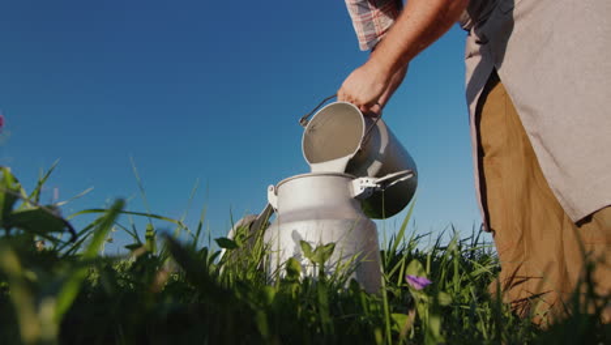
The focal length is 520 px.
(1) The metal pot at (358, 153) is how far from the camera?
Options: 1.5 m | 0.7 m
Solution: 1.5 m
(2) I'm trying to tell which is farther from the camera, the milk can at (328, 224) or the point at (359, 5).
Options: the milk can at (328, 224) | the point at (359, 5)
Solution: the point at (359, 5)
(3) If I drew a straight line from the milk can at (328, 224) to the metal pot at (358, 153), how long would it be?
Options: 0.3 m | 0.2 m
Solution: 0.3 m
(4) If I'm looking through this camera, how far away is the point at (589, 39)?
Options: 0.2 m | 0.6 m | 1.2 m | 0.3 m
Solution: 1.2 m
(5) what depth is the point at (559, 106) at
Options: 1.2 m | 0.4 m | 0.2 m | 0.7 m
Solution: 1.2 m
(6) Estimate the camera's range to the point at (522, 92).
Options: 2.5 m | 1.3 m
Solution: 1.3 m
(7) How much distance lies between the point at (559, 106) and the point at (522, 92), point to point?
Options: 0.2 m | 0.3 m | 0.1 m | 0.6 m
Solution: 0.1 m
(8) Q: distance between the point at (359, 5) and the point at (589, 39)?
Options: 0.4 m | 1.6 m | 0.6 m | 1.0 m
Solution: 1.0 m
